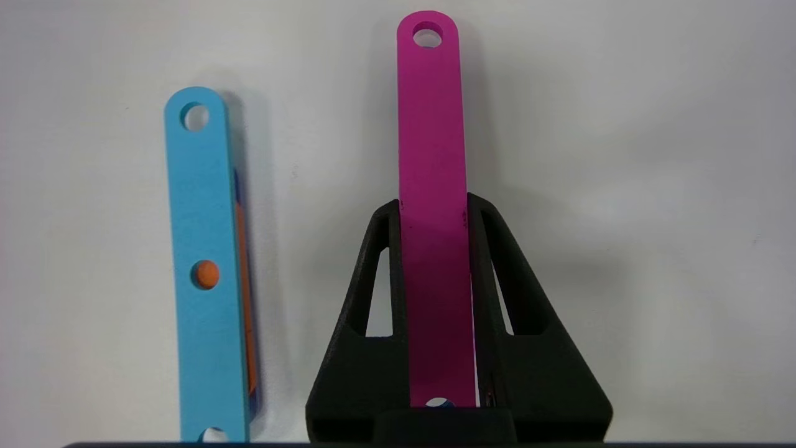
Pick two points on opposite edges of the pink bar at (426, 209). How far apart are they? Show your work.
True size ≈ 2.0 cm
Edge pixels: (399, 211), (467, 207)
Apparent size = √((467 − 399)² + (211 − 207)²) = 68 px
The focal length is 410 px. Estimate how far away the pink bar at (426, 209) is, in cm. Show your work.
Depth = focal length × true size / apparent size = 410 × 2.0 / 68 = 12.1 cm
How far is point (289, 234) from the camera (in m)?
0.135
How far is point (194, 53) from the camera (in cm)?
14.1
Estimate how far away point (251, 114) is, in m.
0.139
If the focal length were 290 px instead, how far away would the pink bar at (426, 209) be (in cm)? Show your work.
Depth = focal length × true size / apparent size = 290 × 2.0 / 68 = 8.5 cm
